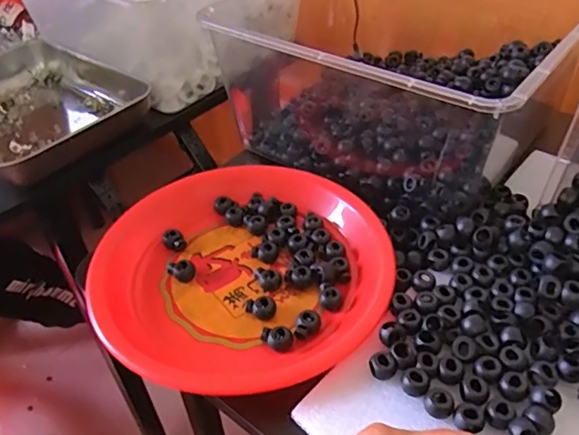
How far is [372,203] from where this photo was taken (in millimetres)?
473

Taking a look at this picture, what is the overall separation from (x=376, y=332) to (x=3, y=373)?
3.793 ft

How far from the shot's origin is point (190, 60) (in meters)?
0.643

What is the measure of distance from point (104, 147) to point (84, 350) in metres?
0.802

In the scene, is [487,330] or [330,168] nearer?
[487,330]

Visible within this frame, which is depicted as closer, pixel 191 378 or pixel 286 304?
pixel 191 378

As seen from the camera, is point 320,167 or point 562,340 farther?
point 320,167

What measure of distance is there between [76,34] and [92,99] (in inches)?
4.47

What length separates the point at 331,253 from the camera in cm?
42.6

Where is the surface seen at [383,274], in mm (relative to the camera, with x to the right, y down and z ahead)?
(71, 43, 393)

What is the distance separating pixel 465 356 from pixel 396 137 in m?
0.216

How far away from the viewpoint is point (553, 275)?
1.221 feet

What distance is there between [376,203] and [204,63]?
0.302 meters

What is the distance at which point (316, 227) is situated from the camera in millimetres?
448

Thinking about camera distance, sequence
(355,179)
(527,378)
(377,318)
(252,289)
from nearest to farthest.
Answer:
(527,378)
(377,318)
(252,289)
(355,179)

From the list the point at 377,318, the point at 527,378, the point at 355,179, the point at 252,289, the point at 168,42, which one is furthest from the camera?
the point at 168,42

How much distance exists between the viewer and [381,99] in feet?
1.735

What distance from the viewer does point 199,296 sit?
410mm

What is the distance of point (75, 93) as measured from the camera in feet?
2.421

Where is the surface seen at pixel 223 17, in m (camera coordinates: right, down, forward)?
(-0.079, -0.237, 0.621)

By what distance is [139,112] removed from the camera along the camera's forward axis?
0.585m

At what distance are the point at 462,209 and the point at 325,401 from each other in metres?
0.197

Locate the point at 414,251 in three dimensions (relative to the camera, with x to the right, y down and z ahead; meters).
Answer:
(0.101, 0.027, 0.422)
